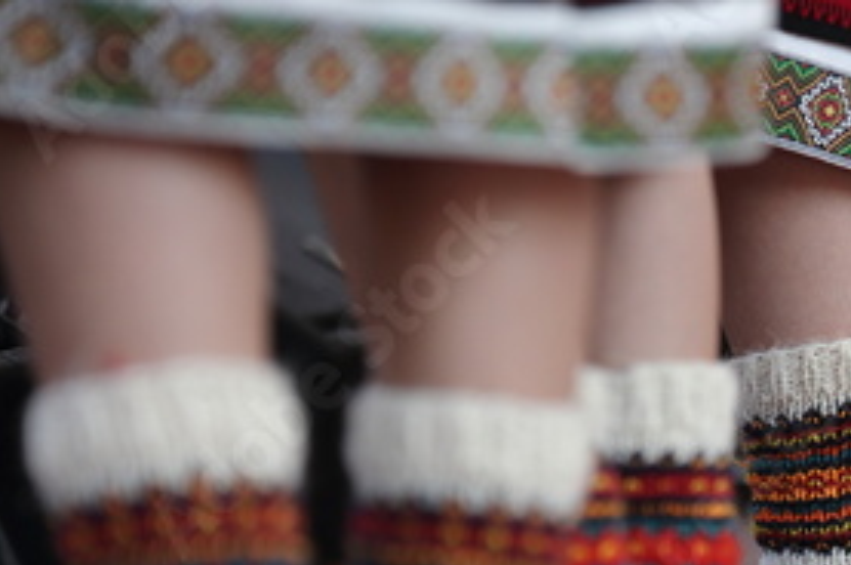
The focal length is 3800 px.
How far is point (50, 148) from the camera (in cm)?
162.4
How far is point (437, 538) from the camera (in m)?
1.662
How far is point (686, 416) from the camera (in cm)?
187.7
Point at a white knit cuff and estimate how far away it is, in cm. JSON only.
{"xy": [164, 431], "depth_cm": 160.2}
